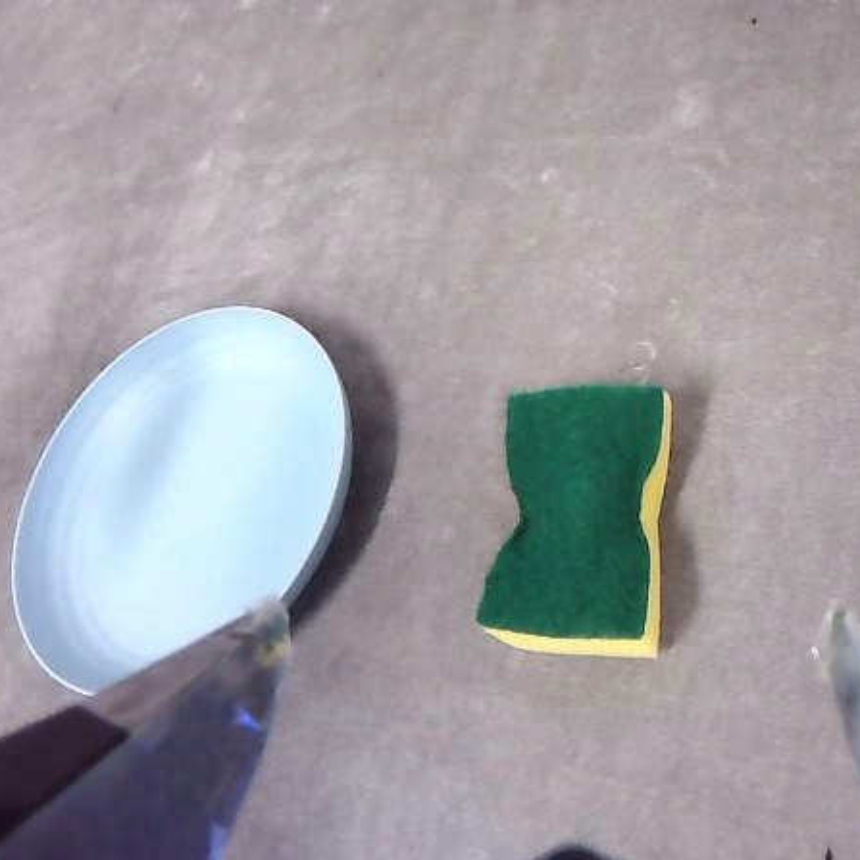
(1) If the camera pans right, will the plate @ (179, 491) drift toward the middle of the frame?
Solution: no
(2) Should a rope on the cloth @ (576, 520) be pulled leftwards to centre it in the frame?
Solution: yes
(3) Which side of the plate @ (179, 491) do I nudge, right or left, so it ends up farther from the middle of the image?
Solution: right
